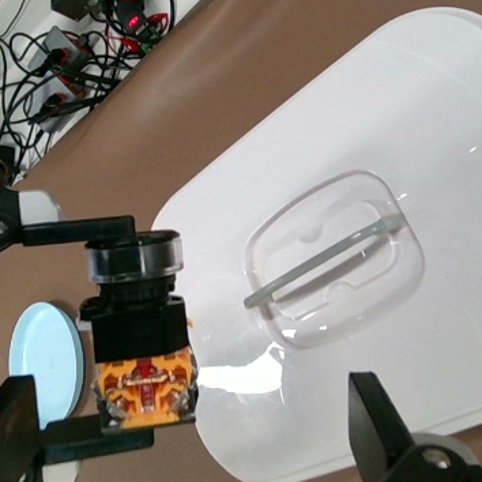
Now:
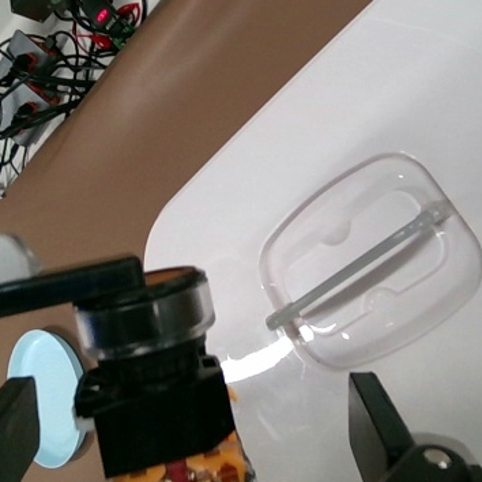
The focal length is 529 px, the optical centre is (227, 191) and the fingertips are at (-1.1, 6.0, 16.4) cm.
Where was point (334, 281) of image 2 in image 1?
[301, 269]
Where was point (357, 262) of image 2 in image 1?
[321, 255]
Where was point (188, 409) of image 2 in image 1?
[156, 324]
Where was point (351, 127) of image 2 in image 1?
[332, 145]
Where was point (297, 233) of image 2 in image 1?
[279, 230]
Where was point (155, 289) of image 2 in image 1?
[143, 238]
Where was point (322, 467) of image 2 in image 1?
[278, 429]
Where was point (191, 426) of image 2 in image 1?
[157, 335]
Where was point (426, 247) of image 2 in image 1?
[380, 250]
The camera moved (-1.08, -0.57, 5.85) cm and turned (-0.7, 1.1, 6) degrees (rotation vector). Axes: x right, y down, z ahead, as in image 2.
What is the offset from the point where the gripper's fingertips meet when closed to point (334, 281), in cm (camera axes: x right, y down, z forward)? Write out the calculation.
Same point in image 1: (301, 269)
Lens distortion: small
Without the rotation = (301, 269) rotated by (0.7, -1.1, -6) degrees = (298, 255)
Parallax in x = 298 - 334 = -36 px
Pixels from centre = 298 - 227 = 71 px
Depth = (focal length × move right - pixels from centre × move ahead) / parallax = (529 × (-1.08) - 71 × 5.85) / (-36) = (-571.32 - 415.35) / (-36) = -986.67 / (-36) = 27.4 cm
Right of the camera = (x - centre x) × depth / focal length = (334 - 227) × 27.4 / 529 = 5.5 cm
Down from the camera = (y - centre y) × depth / focal length = (281 - 191) × 27.4 / 529 = 4.7 cm
Offset = (right, down, depth) - fingertips = (5.5, 4.7, 27.4) - (-1.1, 6.0, 16.4) = (6.6, -1.3, 11.0) cm
Between the fingers? no
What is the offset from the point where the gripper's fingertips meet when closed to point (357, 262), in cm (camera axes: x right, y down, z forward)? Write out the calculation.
Same point in image 1: (321, 255)
Lens distortion: small
Without the rotation = (321, 255) rotated by (0.7, -1.1, -6) degrees = (316, 239)
Parallax in x = 316 - 357 = -41 px
Pixels from centre = 316 - 227 = 89 px
Depth = (focal length × move right - pixels from centre × move ahead) / parallax = (529 × (-1.08) - 89 × 5.85) / (-41) = (-571.32 - 520.65) / (-41) = -1091.97 / (-41) = 26.6 cm
Right of the camera = (x - centre x) × depth / focal length = (357 - 227) × 26.6 / 529 = 6.5 cm
Down from the camera = (y - centre y) × depth / focal length = (262 - 191) × 26.6 / 529 = 3.6 cm
Offset = (right, down, depth) - fingertips = (6.5, 3.6, 26.6) - (-1.1, 6.0, 16.4) = (7.6, -2.4, 10.2) cm
Between the fingers? no
